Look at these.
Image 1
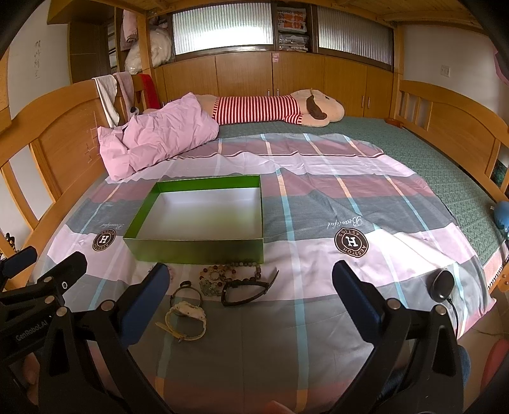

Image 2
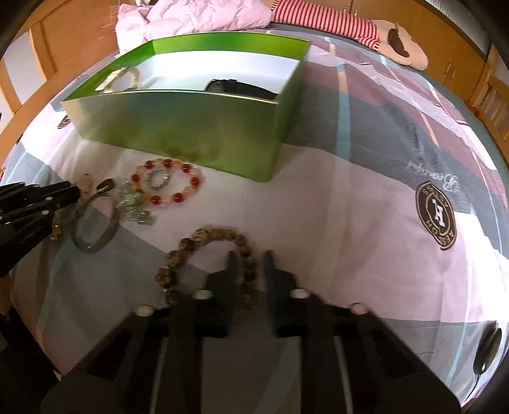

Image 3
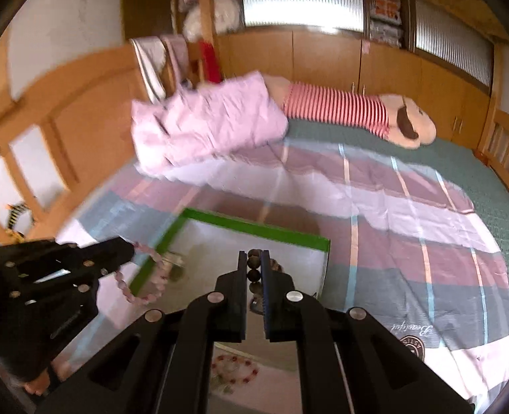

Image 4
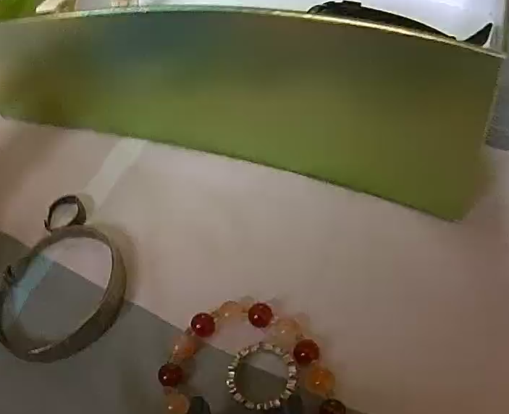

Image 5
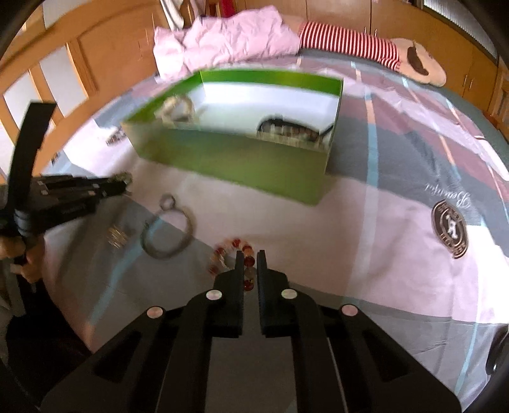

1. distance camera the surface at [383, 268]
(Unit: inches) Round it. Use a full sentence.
The surface at [383, 268] sits 6 inches from the camera.
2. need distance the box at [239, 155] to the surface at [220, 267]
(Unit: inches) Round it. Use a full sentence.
From the box at [239, 155] to the surface at [220, 267] it is 4 inches.
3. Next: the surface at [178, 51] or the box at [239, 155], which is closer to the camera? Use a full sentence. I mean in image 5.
Of the two, the surface at [178, 51] and the box at [239, 155], the one nearest the camera is the box at [239, 155].
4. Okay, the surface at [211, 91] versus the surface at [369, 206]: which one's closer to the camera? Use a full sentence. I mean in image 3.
Weighing the surface at [211, 91] against the surface at [369, 206] for camera distance, the nearer is the surface at [369, 206].
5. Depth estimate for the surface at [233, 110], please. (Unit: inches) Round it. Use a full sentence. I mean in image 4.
From where the picture was taken, the surface at [233, 110] is about 7 inches away.
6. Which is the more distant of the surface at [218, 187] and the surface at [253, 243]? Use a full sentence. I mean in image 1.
Given the surface at [218, 187] and the surface at [253, 243], the farther one from the lens is the surface at [218, 187].
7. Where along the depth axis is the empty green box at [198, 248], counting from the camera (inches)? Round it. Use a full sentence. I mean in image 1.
In camera coordinates, the empty green box at [198, 248] has a depth of 13 inches.
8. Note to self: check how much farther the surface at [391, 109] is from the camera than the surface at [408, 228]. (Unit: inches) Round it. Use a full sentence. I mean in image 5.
The depth of the surface at [391, 109] minus the depth of the surface at [408, 228] comes out to 4 inches.
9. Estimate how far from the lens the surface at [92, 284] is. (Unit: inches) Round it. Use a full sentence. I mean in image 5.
The camera's distance to the surface at [92, 284] comes out to 6 inches.
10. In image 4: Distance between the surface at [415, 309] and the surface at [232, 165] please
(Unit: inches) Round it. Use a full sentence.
The distance of the surface at [415, 309] from the surface at [232, 165] is about 4 inches.
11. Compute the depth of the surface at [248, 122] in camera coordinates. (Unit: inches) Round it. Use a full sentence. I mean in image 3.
From the lens, the surface at [248, 122] is about 25 inches away.
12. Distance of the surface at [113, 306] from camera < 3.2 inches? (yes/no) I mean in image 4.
No.
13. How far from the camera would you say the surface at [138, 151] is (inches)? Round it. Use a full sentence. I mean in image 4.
From where the picture was taken, the surface at [138, 151] is about 8 inches away.
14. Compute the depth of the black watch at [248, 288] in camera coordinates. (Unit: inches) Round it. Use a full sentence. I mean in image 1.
The distance from the camera to the black watch at [248, 288] is 12 inches.
